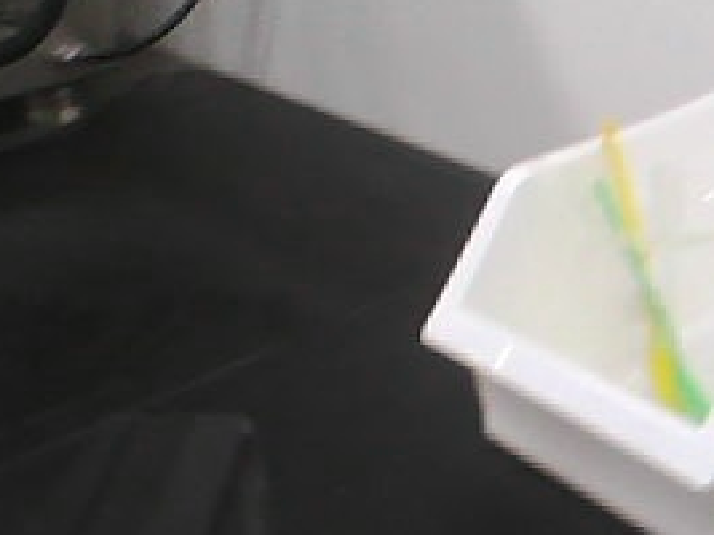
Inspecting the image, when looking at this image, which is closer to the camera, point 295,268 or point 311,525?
point 311,525

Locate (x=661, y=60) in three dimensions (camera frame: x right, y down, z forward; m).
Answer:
(0.171, -0.116, 0.725)

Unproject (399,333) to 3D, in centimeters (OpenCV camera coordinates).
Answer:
(2.3, 3.5, 72.3)

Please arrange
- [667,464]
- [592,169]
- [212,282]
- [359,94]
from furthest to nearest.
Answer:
1. [359,94]
2. [212,282]
3. [592,169]
4. [667,464]

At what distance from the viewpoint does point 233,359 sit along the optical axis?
71.5cm

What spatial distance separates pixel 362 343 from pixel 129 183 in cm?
27.0

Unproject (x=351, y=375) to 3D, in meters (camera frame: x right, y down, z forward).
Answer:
(-0.002, 0.055, 0.691)

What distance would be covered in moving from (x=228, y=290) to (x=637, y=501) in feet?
1.119

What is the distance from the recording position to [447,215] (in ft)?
2.724

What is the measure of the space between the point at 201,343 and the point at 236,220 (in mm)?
149

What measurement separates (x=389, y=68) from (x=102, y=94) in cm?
24.8

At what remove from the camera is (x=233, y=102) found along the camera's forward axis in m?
1.051

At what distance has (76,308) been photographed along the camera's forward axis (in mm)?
778

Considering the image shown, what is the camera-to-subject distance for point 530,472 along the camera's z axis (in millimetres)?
586

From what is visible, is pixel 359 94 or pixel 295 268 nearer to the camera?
pixel 295 268

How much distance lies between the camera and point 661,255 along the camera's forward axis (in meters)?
0.584

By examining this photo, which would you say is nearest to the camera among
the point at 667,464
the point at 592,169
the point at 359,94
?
the point at 667,464

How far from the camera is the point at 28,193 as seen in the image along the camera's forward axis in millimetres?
915

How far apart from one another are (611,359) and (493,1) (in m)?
0.326

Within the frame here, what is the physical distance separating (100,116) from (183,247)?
0.250 meters

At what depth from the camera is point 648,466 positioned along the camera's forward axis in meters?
0.486

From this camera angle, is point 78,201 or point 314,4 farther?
point 314,4

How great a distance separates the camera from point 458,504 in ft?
1.906
